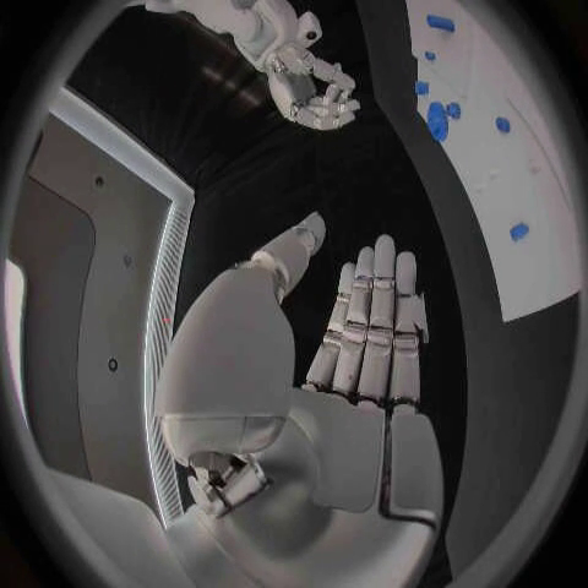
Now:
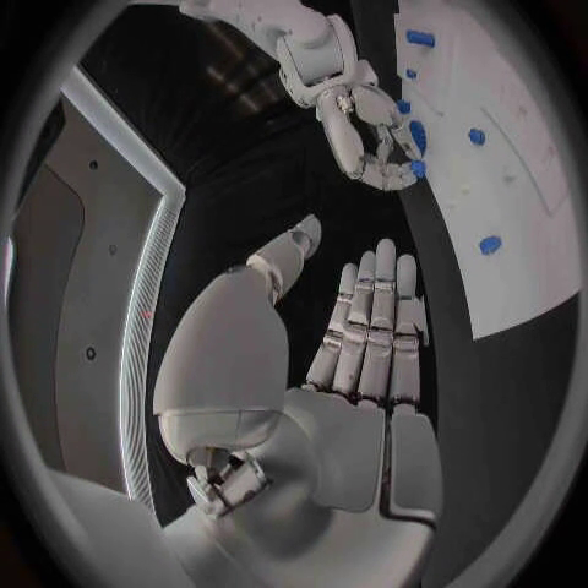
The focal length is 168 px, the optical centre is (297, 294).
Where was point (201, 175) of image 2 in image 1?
[208, 176]
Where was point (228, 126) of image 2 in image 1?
[232, 124]
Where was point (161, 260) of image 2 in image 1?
[176, 265]
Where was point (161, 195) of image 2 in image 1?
[170, 201]
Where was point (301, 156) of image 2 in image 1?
[310, 145]
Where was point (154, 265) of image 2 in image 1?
[170, 271]
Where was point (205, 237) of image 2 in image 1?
[218, 237]
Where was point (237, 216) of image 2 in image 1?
[249, 212]
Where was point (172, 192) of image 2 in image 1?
[181, 197]
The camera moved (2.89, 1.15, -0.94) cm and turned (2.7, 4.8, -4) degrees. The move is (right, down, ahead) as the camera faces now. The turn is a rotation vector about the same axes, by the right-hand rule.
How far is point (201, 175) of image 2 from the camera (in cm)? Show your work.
Same point in image 1: (208, 176)
Lens distortion: too large to triangulate
Depth by eye ≈ 147.1 cm
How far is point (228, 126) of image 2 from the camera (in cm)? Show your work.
Same point in image 1: (232, 124)
Lens distortion: too large to triangulate
Depth by eye ≈ 110.9 cm
